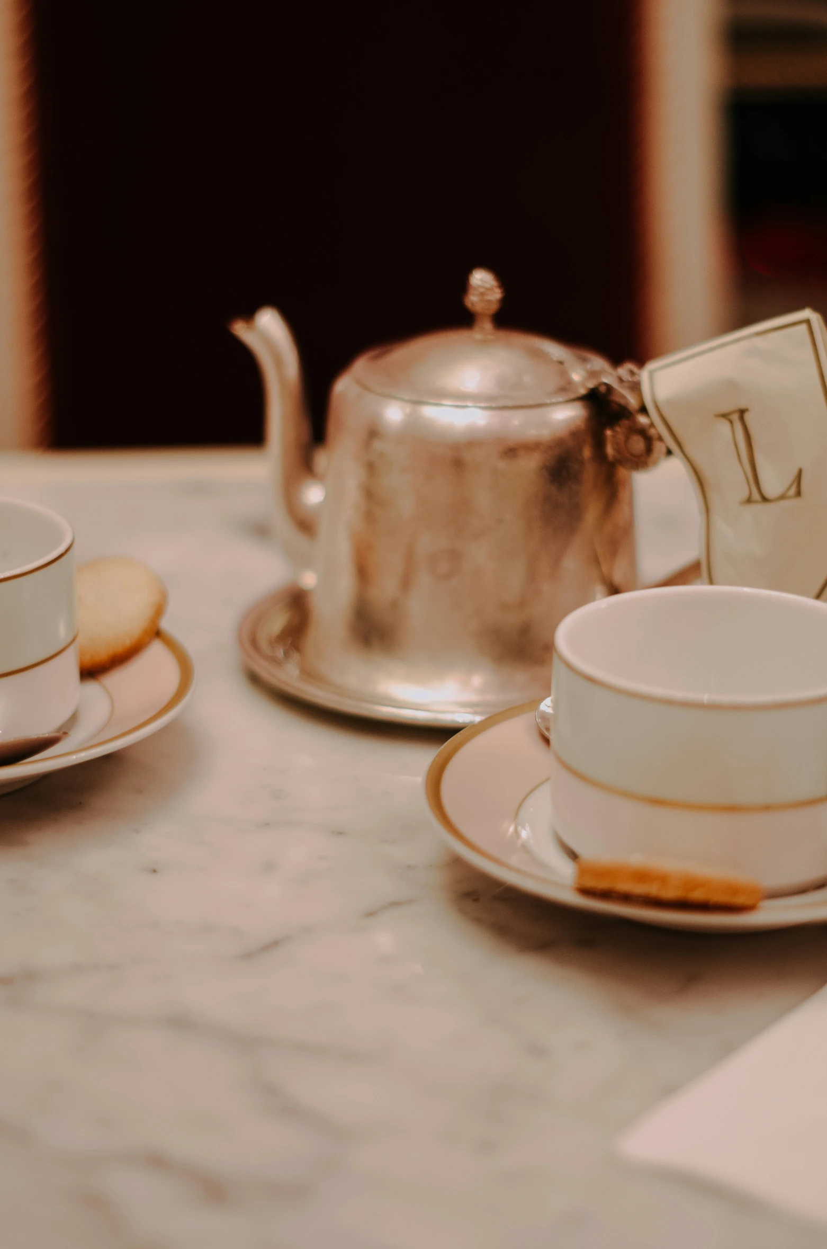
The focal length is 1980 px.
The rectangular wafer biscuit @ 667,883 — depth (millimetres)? 503 mm.
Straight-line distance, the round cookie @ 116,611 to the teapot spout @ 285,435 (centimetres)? 13.8 cm.
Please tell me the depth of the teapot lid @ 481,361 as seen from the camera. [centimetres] 67.0 cm.
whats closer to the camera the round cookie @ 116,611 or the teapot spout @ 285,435 The round cookie.
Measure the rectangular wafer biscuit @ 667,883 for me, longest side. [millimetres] 47 mm.
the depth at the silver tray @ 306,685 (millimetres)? 664 mm.
